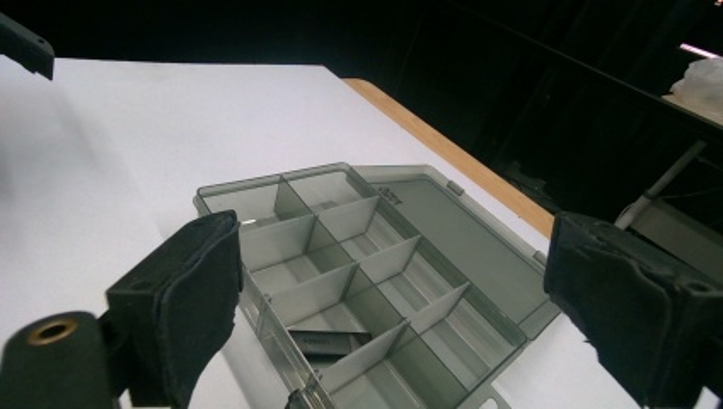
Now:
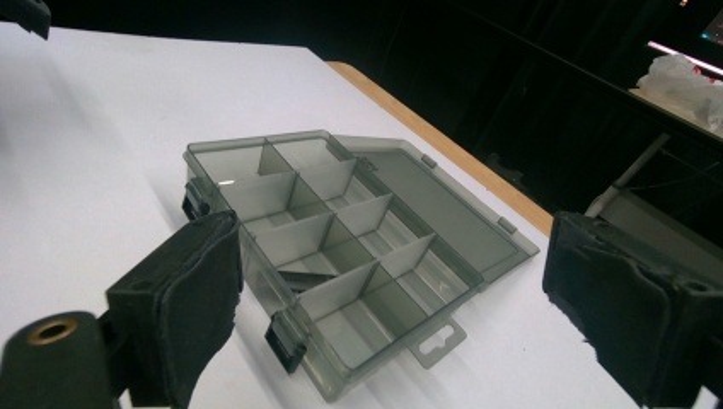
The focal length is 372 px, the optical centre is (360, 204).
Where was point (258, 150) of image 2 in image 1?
[273, 189]
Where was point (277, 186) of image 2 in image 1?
[294, 230]
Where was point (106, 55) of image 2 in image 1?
[119, 85]
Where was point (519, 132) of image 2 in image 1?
[541, 140]
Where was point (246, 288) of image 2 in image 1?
[261, 351]
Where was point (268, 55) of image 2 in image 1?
[284, 76]
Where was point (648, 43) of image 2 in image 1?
[681, 45]
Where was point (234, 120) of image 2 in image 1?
[249, 150]
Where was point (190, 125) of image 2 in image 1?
[202, 158]
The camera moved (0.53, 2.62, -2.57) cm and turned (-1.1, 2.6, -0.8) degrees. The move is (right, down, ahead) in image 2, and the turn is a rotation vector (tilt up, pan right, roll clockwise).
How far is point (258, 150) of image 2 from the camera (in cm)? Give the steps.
Match in image 1: (273, 189)
Lens distortion: small
Without the rotation = (273, 189) rotated by (1.1, -2.6, 0.8) degrees = (255, 180)
Disparity in y = 180 - 150 = 30 px
Pixels from centre = 180 - 204 = -24 px
Depth = (focal length × move down - pixels from centre × move ahead) / disparity = (372 × 2.62 - (-24) × (-2.57)) / 30 = (974.64 - 61.68) / 30 = 912.96 / 30 = 30.4 cm
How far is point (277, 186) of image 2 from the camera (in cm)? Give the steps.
Match in image 1: (294, 230)
Lens distortion: small
Without the rotation = (294, 230) rotated by (1.1, -2.6, 0.8) degrees = (276, 222)
Disparity in y = 222 - 186 = 36 px
Pixels from centre = 222 - 204 = 18 px
Depth = (focal length × move down - pixels from centre × move ahead) / disparity = (372 × 2.62 - 18 × (-2.57)) / 36 = (974.64 - (-46.26)) / 36 = 1020.9 / 36 = 28.4 cm
